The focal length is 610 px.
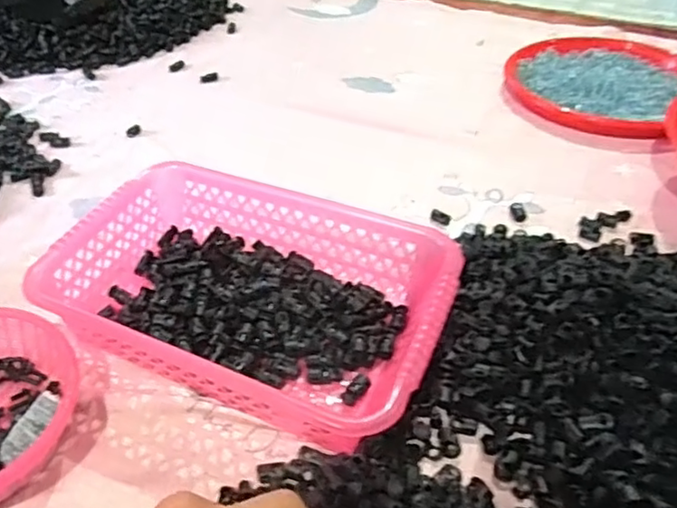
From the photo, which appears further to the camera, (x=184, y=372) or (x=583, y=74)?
(x=583, y=74)

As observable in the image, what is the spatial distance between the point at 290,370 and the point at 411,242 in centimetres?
15.0

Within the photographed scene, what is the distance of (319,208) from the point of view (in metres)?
0.555

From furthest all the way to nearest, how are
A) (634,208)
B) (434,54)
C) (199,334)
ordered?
(434,54) > (634,208) > (199,334)

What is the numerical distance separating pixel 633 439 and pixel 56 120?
73.5cm

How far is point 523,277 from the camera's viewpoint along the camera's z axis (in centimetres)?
54.8

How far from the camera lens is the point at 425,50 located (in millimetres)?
983

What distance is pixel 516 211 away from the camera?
0.673m

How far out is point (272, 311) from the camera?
1.680ft

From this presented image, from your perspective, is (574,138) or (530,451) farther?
(574,138)

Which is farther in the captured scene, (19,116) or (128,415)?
(19,116)

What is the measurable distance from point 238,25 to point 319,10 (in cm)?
15.5

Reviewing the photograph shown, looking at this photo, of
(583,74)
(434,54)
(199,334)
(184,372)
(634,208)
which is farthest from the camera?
(434,54)

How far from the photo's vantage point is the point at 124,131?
76.8 cm

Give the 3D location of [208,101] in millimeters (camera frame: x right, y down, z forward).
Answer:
(-186, -216, 839)

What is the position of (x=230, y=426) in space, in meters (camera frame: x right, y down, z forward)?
(-0.083, 0.130, 0.453)

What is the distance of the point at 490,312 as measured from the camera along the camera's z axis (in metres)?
0.523

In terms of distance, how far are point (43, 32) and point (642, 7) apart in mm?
1011

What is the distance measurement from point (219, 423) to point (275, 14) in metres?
0.859

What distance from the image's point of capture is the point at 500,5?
3.744 feet

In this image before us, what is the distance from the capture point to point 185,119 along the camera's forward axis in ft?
2.596

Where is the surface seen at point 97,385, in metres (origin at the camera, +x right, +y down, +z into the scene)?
(-0.193, 0.105, 0.461)

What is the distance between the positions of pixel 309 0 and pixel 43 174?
2.188 ft
